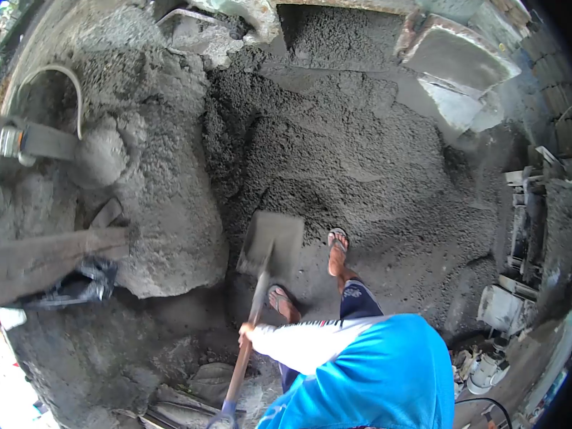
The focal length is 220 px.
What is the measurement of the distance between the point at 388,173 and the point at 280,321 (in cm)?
97.4

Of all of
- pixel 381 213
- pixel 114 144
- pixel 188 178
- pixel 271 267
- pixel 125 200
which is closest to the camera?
pixel 114 144

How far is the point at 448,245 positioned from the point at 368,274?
0.59 meters

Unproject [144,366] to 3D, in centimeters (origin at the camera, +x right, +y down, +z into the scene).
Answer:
(-72.2, 80.4, 76.7)

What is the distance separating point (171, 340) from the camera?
3.210ft

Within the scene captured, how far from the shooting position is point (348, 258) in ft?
3.98

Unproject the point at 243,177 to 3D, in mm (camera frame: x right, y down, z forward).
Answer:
(-196, -172, 1000)

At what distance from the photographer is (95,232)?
1.483 feet

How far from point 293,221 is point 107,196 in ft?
2.42

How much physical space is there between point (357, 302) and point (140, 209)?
77.9 cm

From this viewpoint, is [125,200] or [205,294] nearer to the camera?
[125,200]

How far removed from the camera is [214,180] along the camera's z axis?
89.2 cm

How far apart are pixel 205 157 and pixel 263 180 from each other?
0.32 m

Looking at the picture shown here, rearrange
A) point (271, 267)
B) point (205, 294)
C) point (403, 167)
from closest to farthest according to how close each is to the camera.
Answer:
point (271, 267) → point (403, 167) → point (205, 294)

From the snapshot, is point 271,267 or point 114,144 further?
point 271,267

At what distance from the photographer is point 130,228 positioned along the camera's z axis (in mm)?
597

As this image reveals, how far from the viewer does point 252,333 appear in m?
0.60

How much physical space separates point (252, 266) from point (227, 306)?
562 mm

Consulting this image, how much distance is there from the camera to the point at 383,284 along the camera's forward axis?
120.7 centimetres

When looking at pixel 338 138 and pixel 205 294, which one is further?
pixel 205 294

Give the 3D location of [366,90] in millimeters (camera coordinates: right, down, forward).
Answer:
(319, -472, 705)

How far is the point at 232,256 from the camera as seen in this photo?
119.9 centimetres

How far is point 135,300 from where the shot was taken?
901mm
